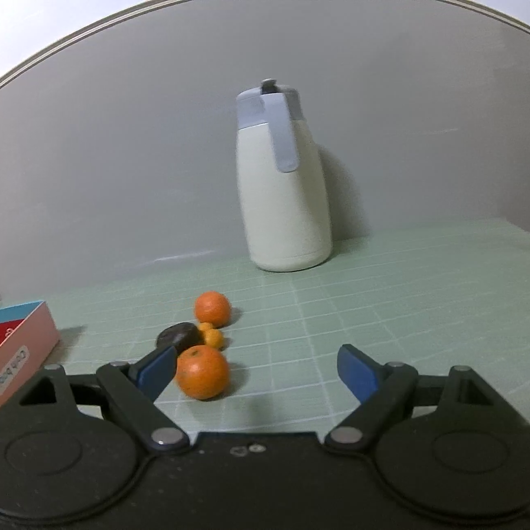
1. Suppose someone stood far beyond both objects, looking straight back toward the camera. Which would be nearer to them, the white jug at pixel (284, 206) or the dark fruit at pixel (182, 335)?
the white jug
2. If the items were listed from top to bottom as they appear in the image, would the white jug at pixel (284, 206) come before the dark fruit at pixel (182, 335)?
yes
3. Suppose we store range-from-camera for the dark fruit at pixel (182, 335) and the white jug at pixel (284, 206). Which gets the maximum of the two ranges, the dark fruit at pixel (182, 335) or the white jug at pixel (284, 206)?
the white jug
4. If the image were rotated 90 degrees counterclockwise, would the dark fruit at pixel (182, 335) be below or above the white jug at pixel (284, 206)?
below
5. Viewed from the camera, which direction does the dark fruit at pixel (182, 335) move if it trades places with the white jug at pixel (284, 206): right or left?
right
